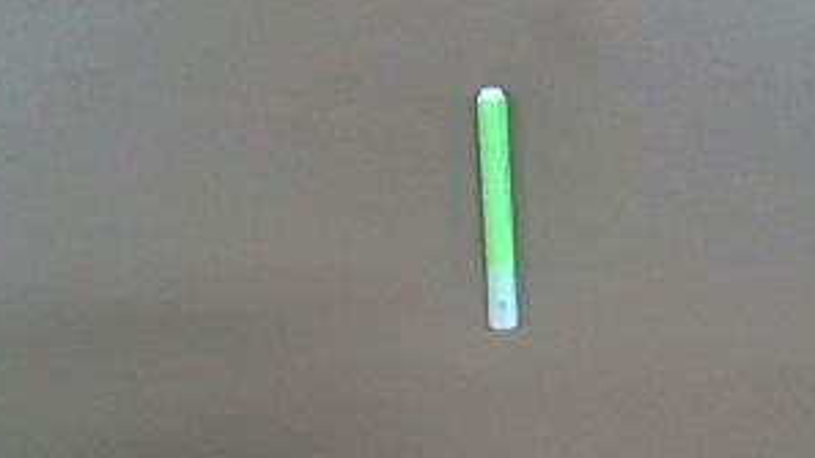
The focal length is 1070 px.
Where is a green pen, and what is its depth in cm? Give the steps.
Location: (492, 105)
Edges: (491, 88), (503, 327)
Apparent size = √((503 - 491)² + (327 - 88)²) = 239 px
Actual size ≈ 13.2 cm
Depth = focal length · actual size / apparent size = 1070 · 13.2 / 239 = 59.1 cm
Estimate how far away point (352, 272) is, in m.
0.60
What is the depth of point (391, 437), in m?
0.61
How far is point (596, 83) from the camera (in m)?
0.58
